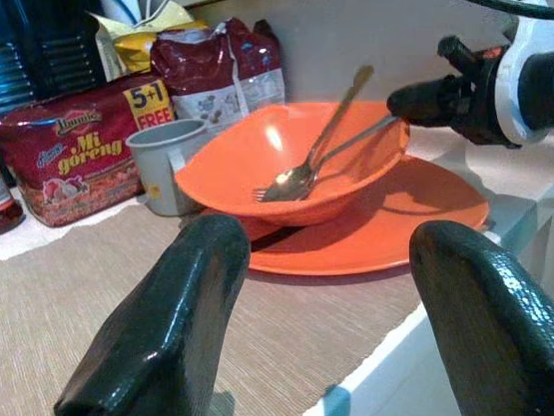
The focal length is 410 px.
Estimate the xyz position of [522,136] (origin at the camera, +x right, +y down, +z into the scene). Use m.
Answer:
(0.157, -0.046, 0.252)

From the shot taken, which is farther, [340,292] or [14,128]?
[14,128]

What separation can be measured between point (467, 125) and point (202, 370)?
0.885 feet

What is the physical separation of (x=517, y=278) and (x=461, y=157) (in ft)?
1.220

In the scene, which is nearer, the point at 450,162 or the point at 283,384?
the point at 283,384

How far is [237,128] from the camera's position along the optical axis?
409 millimetres

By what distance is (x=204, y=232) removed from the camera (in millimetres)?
87

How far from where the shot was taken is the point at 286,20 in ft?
1.761

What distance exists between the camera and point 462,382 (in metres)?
0.077

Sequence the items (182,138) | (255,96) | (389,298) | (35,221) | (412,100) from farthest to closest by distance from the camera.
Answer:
(255,96)
(35,221)
(182,138)
(412,100)
(389,298)

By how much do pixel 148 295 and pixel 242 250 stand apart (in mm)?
33

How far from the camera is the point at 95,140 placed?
44.4 centimetres

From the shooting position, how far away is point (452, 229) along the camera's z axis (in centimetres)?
8.9

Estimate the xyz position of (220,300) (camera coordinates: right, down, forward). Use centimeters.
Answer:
(-1.2, 1.9, 8.4)

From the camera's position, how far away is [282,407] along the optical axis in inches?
7.76

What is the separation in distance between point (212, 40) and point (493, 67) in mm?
349

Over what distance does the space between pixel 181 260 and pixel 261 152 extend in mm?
340

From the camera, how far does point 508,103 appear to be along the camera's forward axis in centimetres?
24.4

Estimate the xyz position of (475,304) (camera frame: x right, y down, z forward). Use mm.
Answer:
(35, 17, 70)

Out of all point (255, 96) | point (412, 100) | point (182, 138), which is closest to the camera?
point (412, 100)

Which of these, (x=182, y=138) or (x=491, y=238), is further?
(x=182, y=138)

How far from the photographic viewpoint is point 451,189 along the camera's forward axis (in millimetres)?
341

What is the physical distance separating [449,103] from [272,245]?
0.168 m
